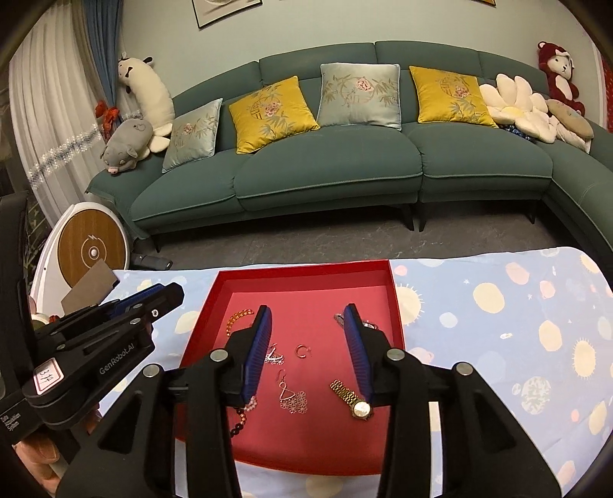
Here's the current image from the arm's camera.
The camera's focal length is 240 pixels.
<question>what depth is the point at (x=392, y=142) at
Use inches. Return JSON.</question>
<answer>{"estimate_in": 30.6}</answer>
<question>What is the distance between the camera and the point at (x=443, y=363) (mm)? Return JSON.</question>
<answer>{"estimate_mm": 205}</answer>
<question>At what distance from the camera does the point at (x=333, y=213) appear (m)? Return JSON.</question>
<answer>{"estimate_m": 1.176}</answer>
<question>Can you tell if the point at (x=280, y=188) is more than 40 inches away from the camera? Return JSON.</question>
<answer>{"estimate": false}</answer>
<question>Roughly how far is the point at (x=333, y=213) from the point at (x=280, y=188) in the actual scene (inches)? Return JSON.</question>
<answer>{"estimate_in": 16.7}</answer>
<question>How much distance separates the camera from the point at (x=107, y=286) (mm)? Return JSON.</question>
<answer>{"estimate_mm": 438}</answer>
